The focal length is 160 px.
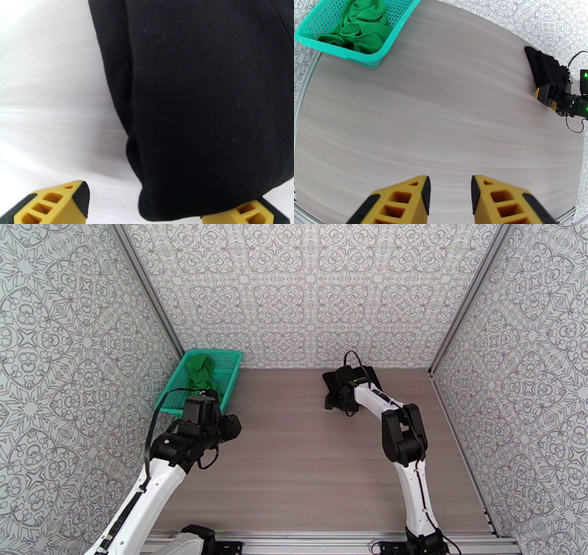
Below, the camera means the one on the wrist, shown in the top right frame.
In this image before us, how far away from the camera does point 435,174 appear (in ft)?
0.975

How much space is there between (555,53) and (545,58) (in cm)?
10.5

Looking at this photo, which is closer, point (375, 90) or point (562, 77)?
point (375, 90)

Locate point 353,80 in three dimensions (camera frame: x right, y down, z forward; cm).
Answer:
(-20.3, -6.3, 28.7)

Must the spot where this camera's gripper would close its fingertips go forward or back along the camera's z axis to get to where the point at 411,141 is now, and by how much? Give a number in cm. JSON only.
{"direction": "forward", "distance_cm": 21.0}

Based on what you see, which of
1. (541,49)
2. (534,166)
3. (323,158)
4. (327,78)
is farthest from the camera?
(541,49)

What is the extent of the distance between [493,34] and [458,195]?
494 mm

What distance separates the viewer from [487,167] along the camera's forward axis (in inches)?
13.32

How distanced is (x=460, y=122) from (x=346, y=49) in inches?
10.89

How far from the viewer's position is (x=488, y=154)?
1.142 ft

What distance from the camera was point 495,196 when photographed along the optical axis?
2.71 inches

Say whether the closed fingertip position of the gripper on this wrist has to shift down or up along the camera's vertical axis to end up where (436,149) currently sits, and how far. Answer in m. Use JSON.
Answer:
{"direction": "down", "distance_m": 0.033}

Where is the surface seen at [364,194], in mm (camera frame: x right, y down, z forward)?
(-164, 171, 238)

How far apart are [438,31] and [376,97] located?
249 mm

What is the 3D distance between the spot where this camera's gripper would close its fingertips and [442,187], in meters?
0.234

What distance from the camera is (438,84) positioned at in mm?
351

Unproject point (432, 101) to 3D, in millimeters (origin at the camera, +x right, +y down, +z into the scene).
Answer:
(-27, -17, 336)

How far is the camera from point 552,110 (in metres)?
0.483

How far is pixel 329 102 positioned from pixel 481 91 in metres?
0.365

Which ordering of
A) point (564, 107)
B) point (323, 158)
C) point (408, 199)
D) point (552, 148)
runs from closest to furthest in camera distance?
point (408, 199) → point (323, 158) → point (564, 107) → point (552, 148)

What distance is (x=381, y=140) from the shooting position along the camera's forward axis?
281mm

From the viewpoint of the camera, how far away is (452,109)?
0.345m

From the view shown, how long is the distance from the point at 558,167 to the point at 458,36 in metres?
0.590

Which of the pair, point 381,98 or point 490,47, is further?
point 490,47

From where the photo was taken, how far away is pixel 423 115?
0.322 m

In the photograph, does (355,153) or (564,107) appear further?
(564,107)

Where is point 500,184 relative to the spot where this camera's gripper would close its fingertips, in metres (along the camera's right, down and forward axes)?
(0.028, -0.008, -0.018)
